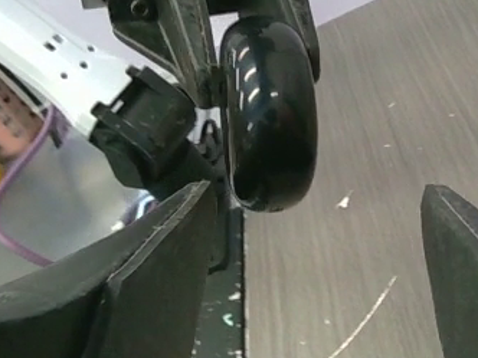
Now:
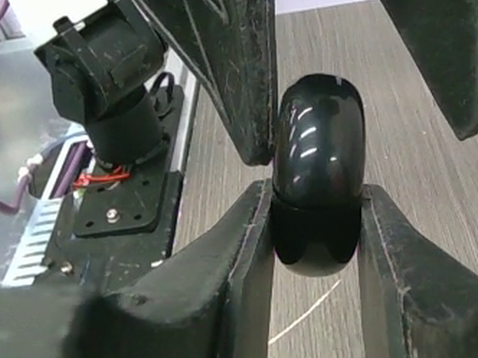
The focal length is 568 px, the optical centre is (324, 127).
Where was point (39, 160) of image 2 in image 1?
[121, 225]
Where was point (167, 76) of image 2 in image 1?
[210, 123]
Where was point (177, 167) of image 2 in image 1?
[237, 204]
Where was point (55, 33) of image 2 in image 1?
[95, 119]
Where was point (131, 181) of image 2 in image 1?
[199, 227]
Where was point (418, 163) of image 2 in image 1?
[450, 147]
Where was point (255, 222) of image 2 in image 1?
on the gripper
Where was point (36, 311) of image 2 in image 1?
on the gripper
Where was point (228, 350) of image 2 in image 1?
on the gripper
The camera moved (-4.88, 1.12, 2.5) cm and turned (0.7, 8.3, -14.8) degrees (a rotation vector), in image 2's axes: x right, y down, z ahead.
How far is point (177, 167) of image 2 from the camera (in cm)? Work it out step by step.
In image 1: (237, 204)
Lens distortion: small
With the camera's turn undone = (237, 204) rotated by (-0.7, -8.3, 14.8) degrees = (132, 177)
Disparity in x = 132 - 177 = -45 px
Pixels from centre = 132 - 324 = -192 px
Depth = (focal length × move right - pixels from centre × move ahead) / disparity = (568 × (-4.88) - (-192) × 2.5) / (-45) = (-2771.84 - (-480)) / (-45) = -2291.84 / (-45) = 50.9 cm
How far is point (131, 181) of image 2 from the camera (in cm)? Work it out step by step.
In image 1: (199, 227)
Lens distortion: small
With the camera's turn undone = (199, 227) rotated by (-0.7, -8.3, 14.8) degrees = (86, 191)
Disparity in x = 86 - 131 = -45 px
Pixels from centre = 86 - 324 = -238 px
Depth = (focal length × move right - pixels from centre × move ahead) / disparity = (568 × (-4.88) - (-238) × 2.5) / (-45) = (-2771.84 - (-595)) / (-45) = -2176.84 / (-45) = 48.4 cm
